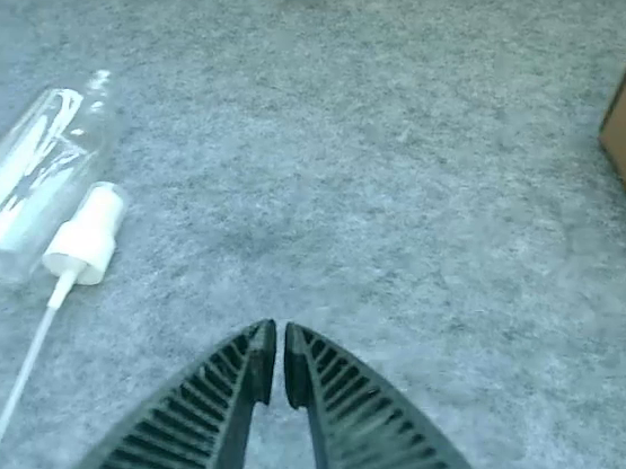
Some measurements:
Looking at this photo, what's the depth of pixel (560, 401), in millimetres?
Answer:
166 millimetres
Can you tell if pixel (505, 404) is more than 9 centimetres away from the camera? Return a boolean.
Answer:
true
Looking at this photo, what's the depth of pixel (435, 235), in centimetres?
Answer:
21.0 centimetres
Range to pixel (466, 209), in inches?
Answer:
8.5 inches
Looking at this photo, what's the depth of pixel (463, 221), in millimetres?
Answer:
212 millimetres
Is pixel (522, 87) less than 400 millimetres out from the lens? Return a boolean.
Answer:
true
